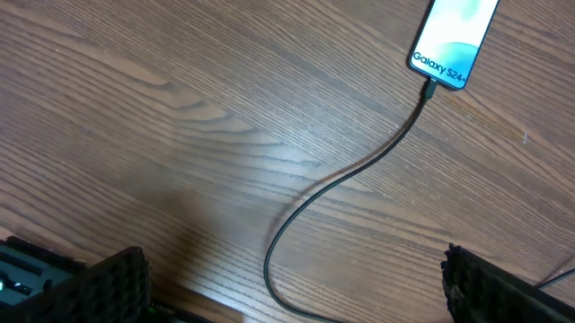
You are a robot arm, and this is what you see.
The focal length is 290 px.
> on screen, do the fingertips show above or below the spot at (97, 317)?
Above.
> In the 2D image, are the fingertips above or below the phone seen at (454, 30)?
Below.
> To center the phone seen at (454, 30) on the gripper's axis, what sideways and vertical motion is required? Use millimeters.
Right by 193 millimeters, then up by 61 millimeters.
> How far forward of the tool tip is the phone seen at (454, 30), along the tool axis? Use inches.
11.8 inches.
